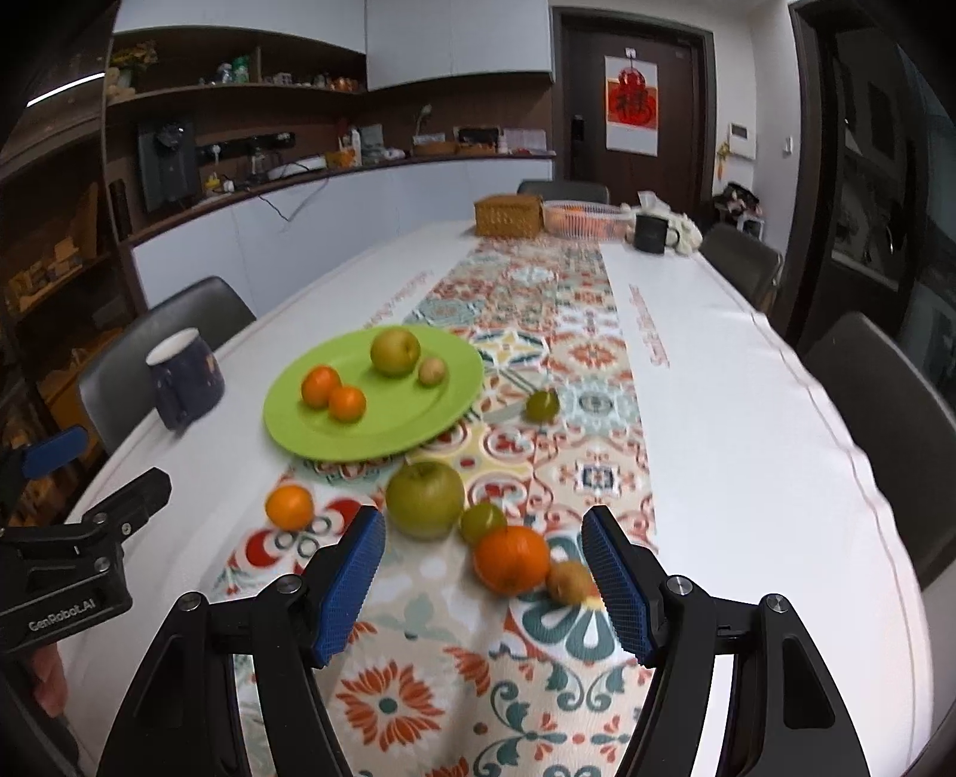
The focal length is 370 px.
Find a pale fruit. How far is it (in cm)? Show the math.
Location: (396, 349)
Edge pixels: (370, 352), (420, 352)
Apparent size = 420 - 370 = 50 px
Real size: about 5.0 cm
Depth = focal length * real size / apparent size = 370 * 5.0 / 50 = 37.0 cm
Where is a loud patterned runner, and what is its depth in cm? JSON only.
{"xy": [453, 678], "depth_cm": 15.7}
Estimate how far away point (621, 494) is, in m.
0.250
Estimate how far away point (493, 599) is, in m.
0.195
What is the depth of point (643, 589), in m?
0.071
